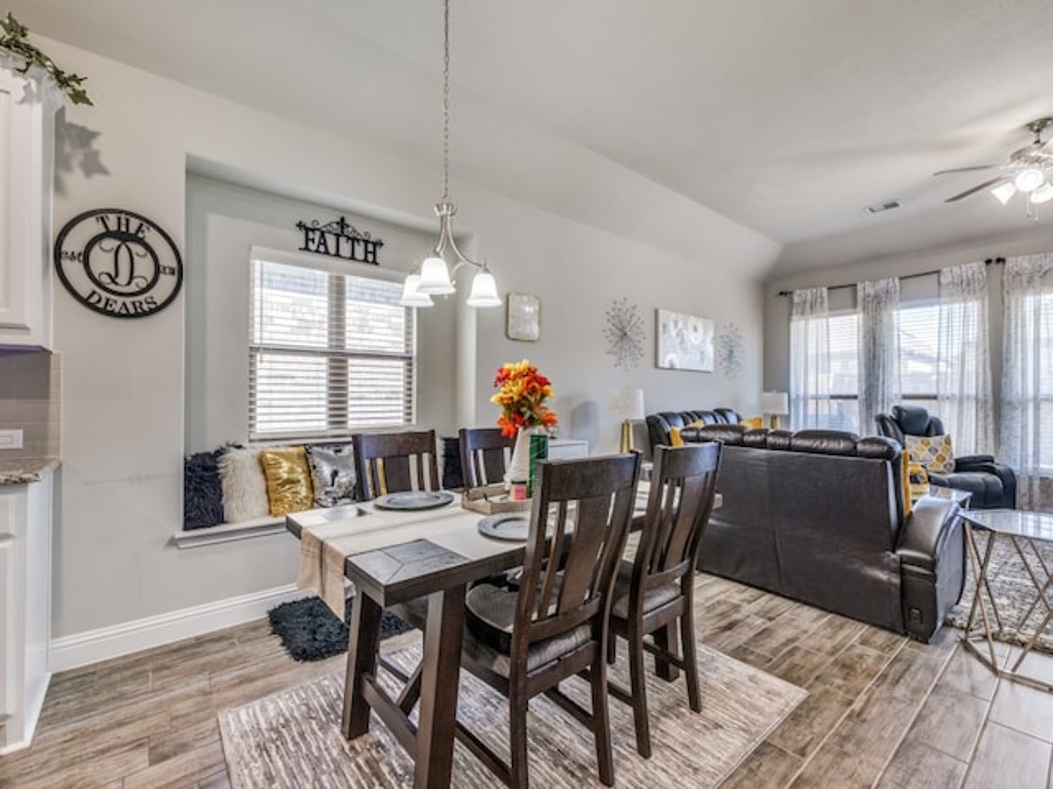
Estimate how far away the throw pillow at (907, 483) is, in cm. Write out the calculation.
Edges: (903, 449), (908, 516)
Physical size ≈ 36.4 cm
Apparent size = √((908 − 903)² + (516 − 449)²) = 67 px
Focal length ≈ 480 px
Depth = focal length × physical size ÷ apparent size = 480 × 36.4 ÷ 67 = 260.8 cm
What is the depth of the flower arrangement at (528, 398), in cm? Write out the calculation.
Edges: (515, 361), (529, 428)
Physical size ≈ 28.7 cm
Apparent size = √((529 − 515)² + (428 − 361)²) = 68 px
Depth = focal length × physical size ÷ apparent size = 480 × 28.7 ÷ 68 = 202.6 cm
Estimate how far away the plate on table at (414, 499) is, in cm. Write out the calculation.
Edges: (374, 502), (454, 500)
Physical size ≈ 34.8 cm
Apparent size = √((454 − 374)² + (502 − 500)²) = 80 px
Depth = focal length × physical size ÷ apparent size = 480 × 34.8 ÷ 80 = 208.8 cm
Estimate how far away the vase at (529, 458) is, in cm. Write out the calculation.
Edges: (537, 426), (518, 501)
Physical size ≈ 33.7 cm
Apparent size = √((537 − 518)² + (501 − 426)²) = 77 px
Depth = focal length × physical size ÷ apparent size = 480 × 33.7 ÷ 77 = 210.1 cm
